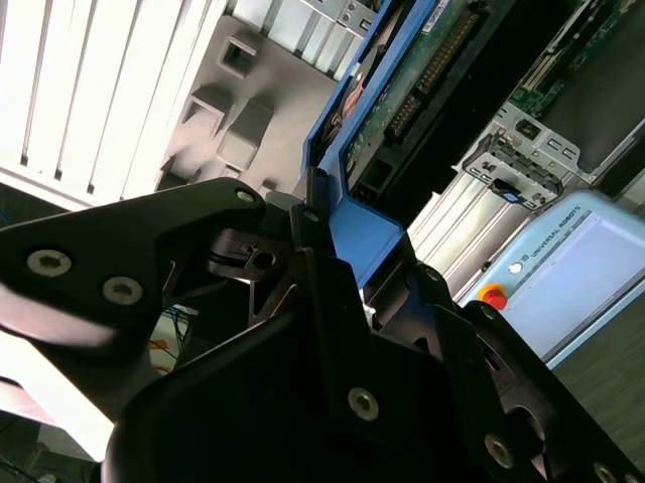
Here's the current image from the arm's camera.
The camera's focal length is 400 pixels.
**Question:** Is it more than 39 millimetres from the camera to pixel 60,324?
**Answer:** yes

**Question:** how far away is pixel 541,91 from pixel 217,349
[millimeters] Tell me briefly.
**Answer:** Around 465 millimetres.

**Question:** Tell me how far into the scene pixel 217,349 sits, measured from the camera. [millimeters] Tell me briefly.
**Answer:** Maybe 72 millimetres.

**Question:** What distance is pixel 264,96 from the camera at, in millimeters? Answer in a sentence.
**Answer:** The depth is 434 millimetres.

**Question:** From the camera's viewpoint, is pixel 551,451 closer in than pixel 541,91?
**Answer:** yes

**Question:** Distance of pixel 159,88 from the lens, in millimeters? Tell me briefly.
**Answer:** Maybe 438 millimetres.

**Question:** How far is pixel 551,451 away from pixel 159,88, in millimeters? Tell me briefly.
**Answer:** Looks like 470 millimetres.

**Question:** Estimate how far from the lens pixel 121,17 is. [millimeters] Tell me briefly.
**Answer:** Somewhere near 402 millimetres.

